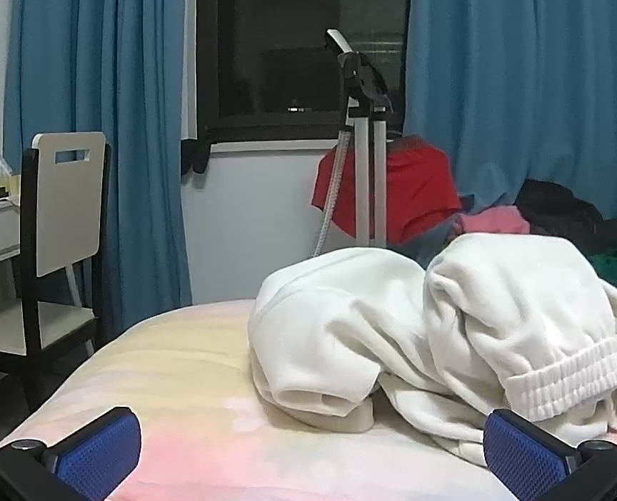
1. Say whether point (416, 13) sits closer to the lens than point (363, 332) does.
no
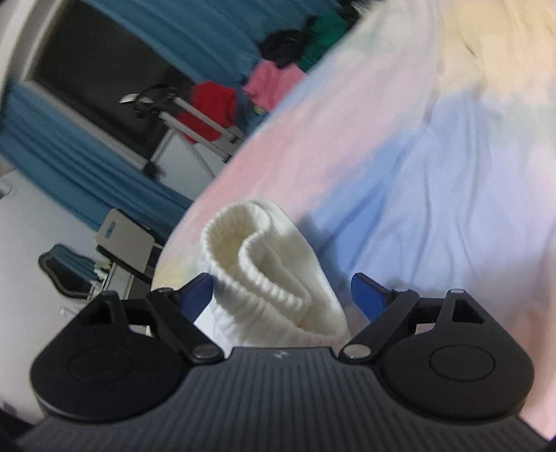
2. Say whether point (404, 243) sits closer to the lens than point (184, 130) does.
yes
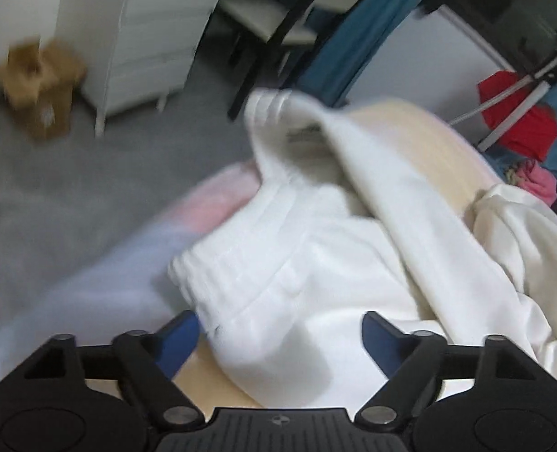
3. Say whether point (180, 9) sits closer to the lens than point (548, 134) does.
yes
